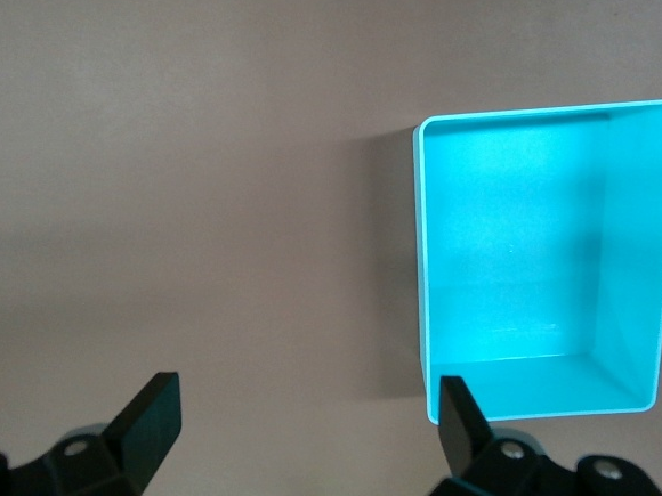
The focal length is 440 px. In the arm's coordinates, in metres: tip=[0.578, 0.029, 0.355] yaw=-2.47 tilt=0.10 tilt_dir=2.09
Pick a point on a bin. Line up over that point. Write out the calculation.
Bin: pixel (424, 268)
Spot straight below the gripper: (334, 210)
Error right in the image ≈ 0.090 m
Error up in the image ≈ -0.043 m
Image right, in the arm's axes = (cos(yaw), sin(yaw)) = (cos(-2.47), sin(-2.47)) = (-0.783, -0.622)
Image up, in the arm's axes = (-sin(yaw), cos(yaw)) = (0.622, -0.783)
Move = error right × image right + error up × image up = 0.090 × (-0.783, -0.622) + (-0.043) × (0.622, -0.783) = (-0.097, -0.022) m
Target = tip + move = (0.578, 0.029) + (-0.097, -0.022) = (0.481, 0.007) m
Distance to move = √((-0.097)² + (-0.022)²) = 0.099 m
Lined up before moving (within 0.02 m)? 0.099 ≥ 0.02, so no
